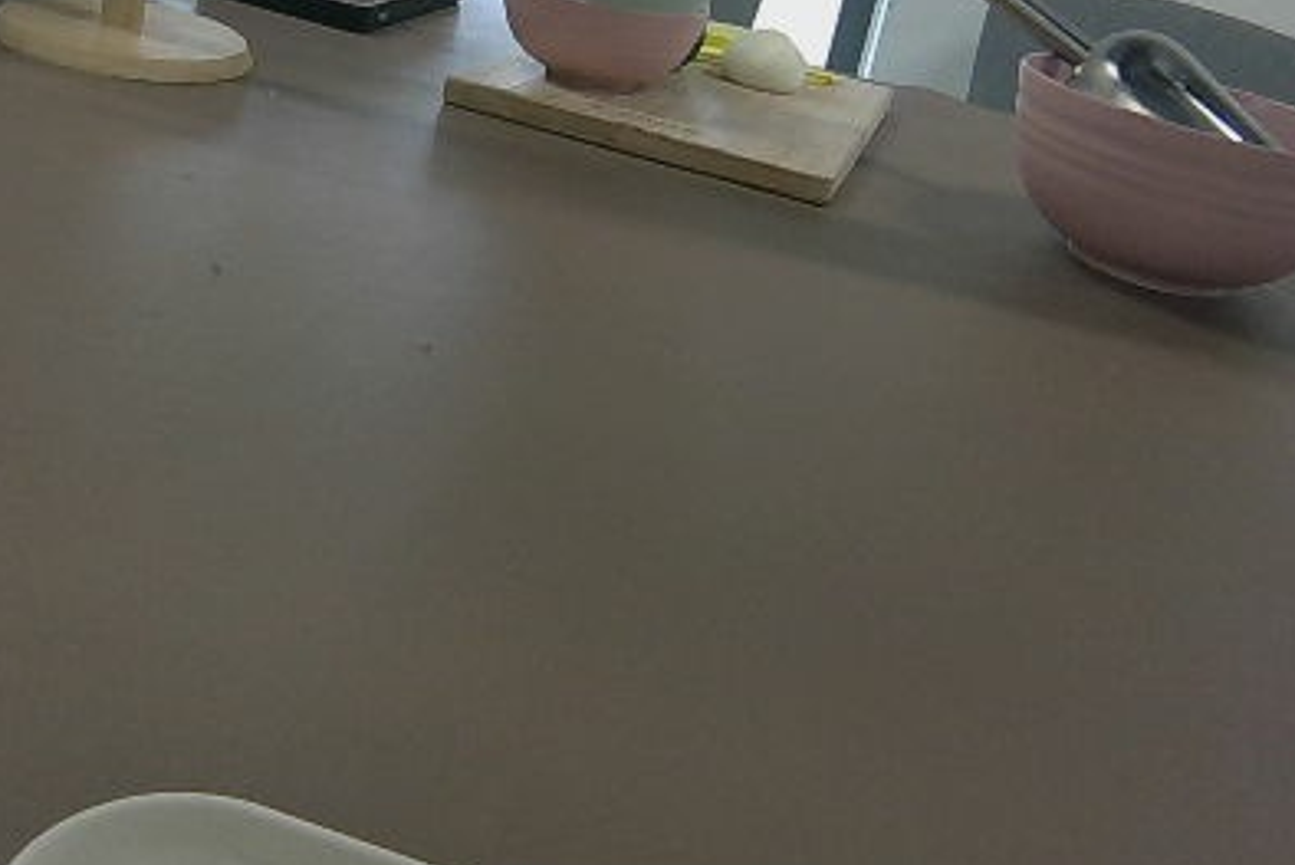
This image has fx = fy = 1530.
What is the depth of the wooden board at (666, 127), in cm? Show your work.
True size ≈ 23.6 cm
Edges: (499, 116), (866, 142)
Size in pixels = √((866 - 499)² + (142 - 116)²) = 368 px
Depth = focal length · true size / size in pixels = 1530 · 23.6 / 368 = 98.1 cm
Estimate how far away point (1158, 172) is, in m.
0.766
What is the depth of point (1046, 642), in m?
0.448
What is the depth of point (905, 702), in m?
0.404
